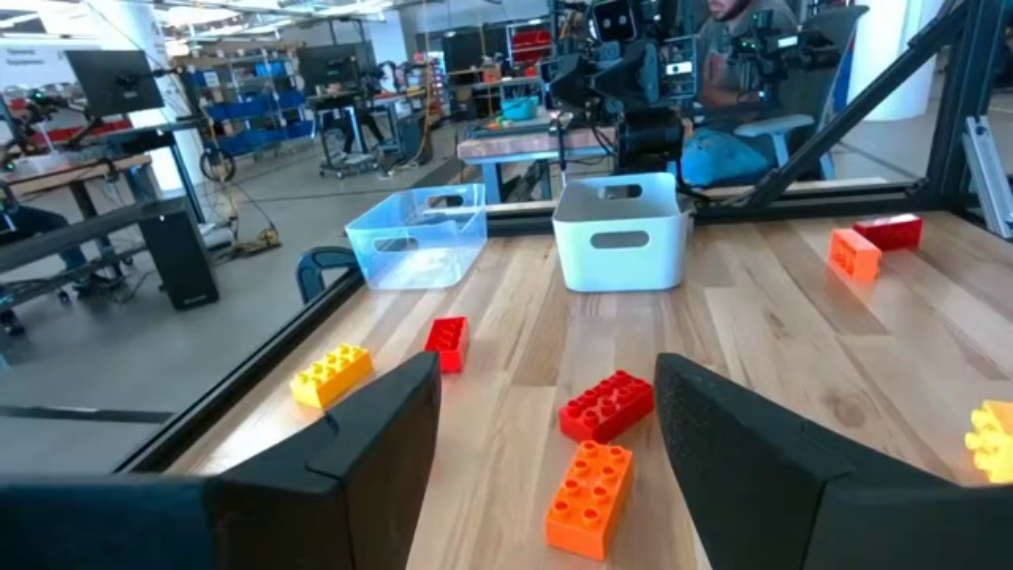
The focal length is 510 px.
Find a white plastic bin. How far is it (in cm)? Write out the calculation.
Pixel: (621, 228)
Edges: (555, 238), (688, 229)
Size in the image = sqrt((688 - 555)^2 + (238 - 229)^2) = 133 px
Real size: about 13.1 cm
Distance = focal length * real size / size in the image = 510 * 13.1 / 133 = 50.2 cm
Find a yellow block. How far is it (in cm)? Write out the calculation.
Pixel: (336, 372)
Edges: (297, 400), (367, 353)
Size in the image = sqrt((367 - 297)^2 + (400 - 353)^2) = 84 px
Real size: about 6.8 cm
Distance = focal length * real size / size in the image = 510 * 6.8 / 84 = 41.3 cm
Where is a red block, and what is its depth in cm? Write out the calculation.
Pixel: (613, 404)
Edges: (592, 388), (621, 431)
Size in the image = sqrt((621 - 592)^2 + (431 - 388)^2) = 52 px
Real size: about 3.4 cm
Distance = focal length * real size / size in the image = 510 * 3.4 / 52 = 33.3 cm
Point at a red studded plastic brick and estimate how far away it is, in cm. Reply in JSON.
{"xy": [891, 231], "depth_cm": 54.2}
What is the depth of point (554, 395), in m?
0.393
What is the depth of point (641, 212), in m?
0.662
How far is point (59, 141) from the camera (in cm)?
275.2
